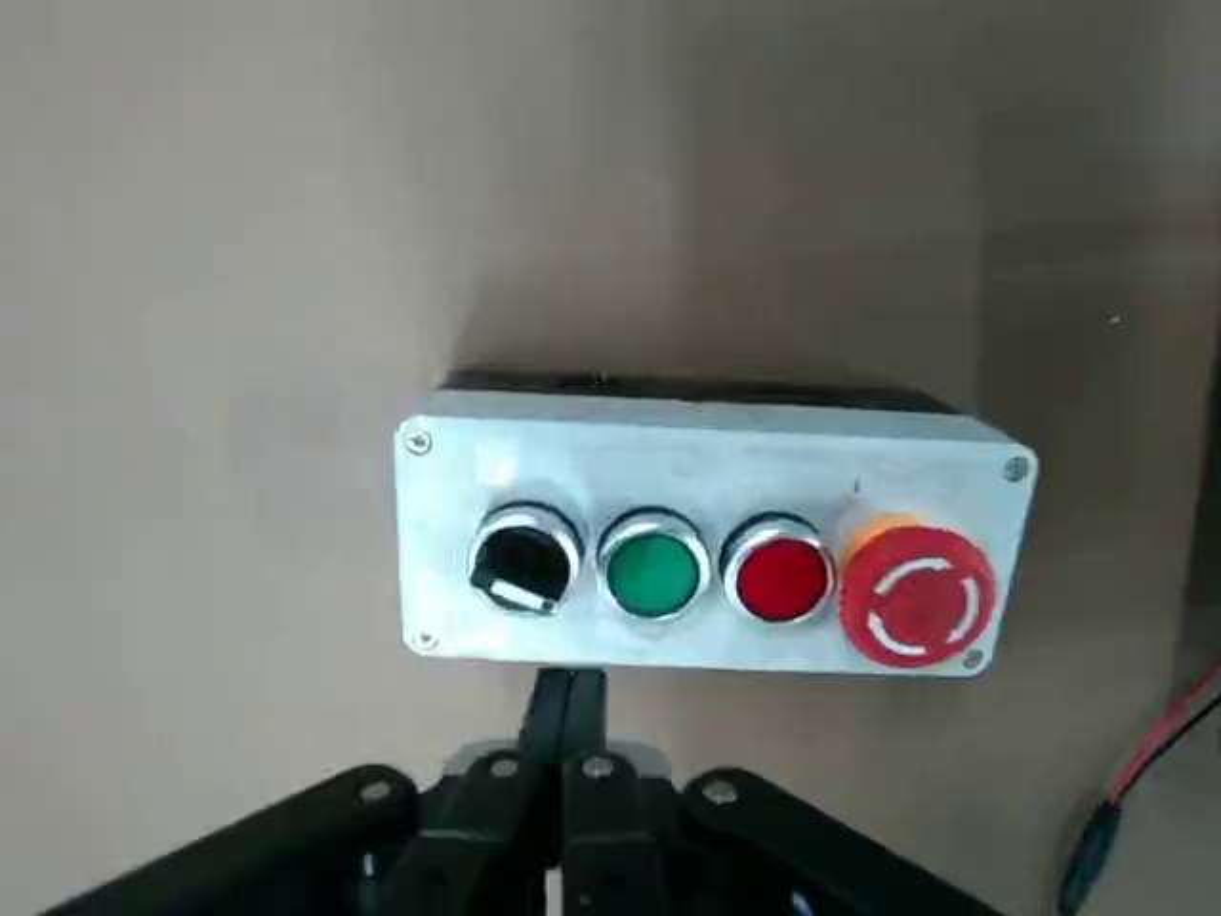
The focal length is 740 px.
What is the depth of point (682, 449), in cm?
19.2
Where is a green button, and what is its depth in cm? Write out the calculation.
Position in the image: (651, 571)
Edges: (607, 576), (699, 576)
Size in the image = 699 - 607 = 92 px
Actual size ≈ 2.4 cm
Distance from the camera = focal length * actual size / size in the image = 740 * 2.4 / 92 = 19.3 cm
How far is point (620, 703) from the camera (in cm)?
29.2
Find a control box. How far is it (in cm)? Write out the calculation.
Position in the image: (592, 523)
Edges: (397, 517), (1020, 535)
Size in the image = sqrt((1020 - 397)^2 + (535 - 517)^2) = 623 px
Actual size ≈ 16.8 cm
Distance from the camera = focal length * actual size / size in the image = 740 * 16.8 / 623 = 20.0 cm
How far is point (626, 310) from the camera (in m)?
0.245
